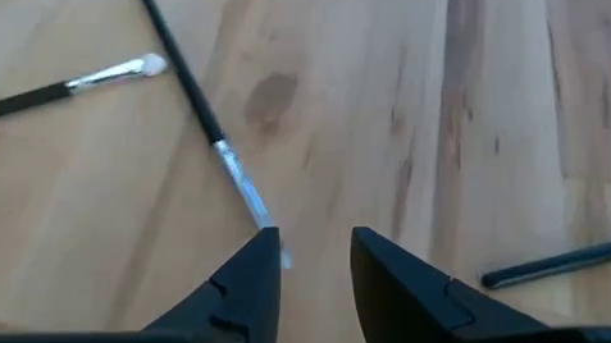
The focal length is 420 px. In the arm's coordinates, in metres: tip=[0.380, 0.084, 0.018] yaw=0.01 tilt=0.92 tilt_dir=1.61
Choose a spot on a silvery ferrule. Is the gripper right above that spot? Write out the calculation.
Silvery ferrule: pixel (235, 169)
Going straight down, the gripper lands at: (319, 272)
Error right in the image ~ -0.029 m
Error up in the image ~ 0.036 m
Image right, in the arm's axes = (cos(yaw), sin(yaw)) = (cos(0.01), sin(0.01)) = (1.000, 0.010)
Image up, in the arm's axes = (-sin(yaw), cos(yaw)) = (-0.010, 1.000)
Move = error right * image right + error up * image up = -0.029 * (1.000, 0.010) + 0.036 * (-0.010, 1.000) = (-0.029, 0.036) m
New position = tip + move = (0.380, 0.084) + (-0.029, 0.036) = (0.351, 0.120) m
Distance to move = sqrt((-0.029)**2 + 0.036**2) = 0.046 m
Lined up (within 0.02 m)? 0.046 >= 0.02, so no
